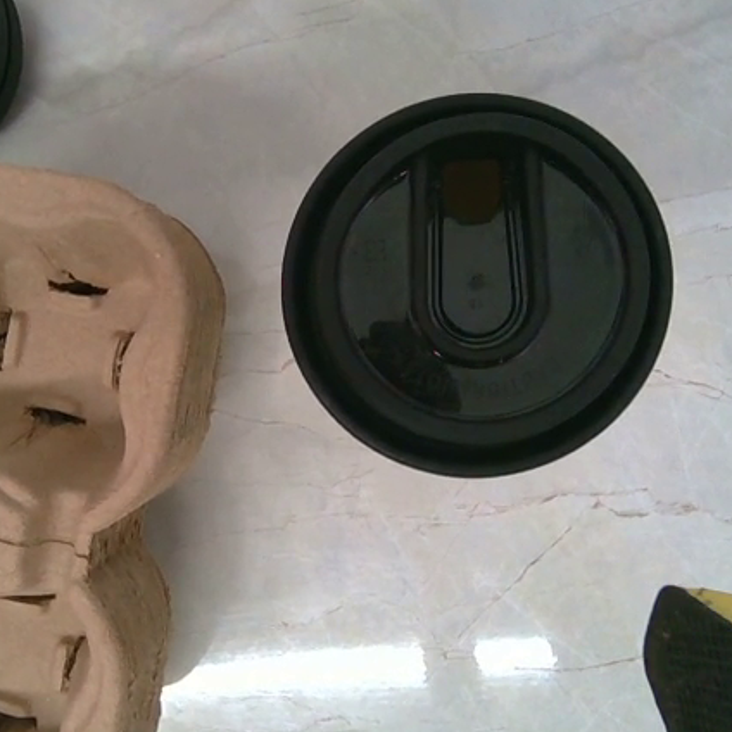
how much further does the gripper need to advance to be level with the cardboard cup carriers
About 10.6 centimeters.
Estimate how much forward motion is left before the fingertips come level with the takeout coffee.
About 7.4 centimeters.
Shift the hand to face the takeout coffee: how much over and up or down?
Right by 3.7 centimeters, up by 2.4 centimeters.
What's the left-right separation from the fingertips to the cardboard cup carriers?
Left by 8.9 centimeters.
